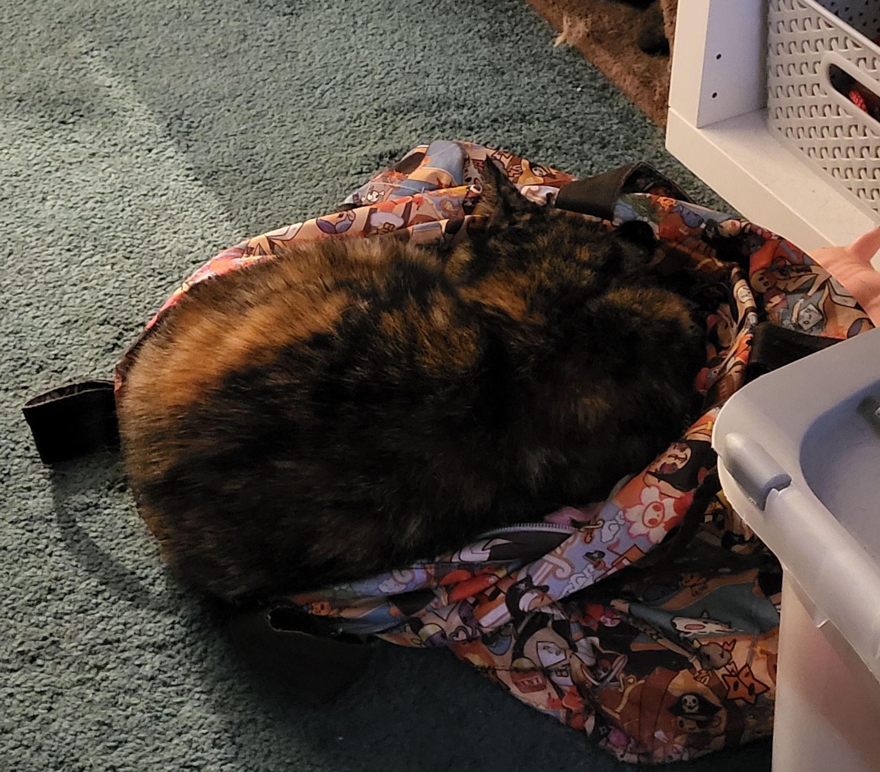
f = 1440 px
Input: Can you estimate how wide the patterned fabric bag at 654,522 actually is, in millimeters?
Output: 371 millimeters.
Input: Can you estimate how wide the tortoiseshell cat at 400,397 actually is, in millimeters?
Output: 192 millimeters.
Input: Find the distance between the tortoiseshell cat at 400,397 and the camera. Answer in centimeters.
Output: 84.9 centimeters.
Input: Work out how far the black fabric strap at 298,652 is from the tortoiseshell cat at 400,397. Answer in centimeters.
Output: 16.9 centimeters.
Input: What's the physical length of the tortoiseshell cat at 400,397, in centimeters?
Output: 35.1 centimeters.
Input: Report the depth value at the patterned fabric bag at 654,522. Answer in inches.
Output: 34.0 inches.
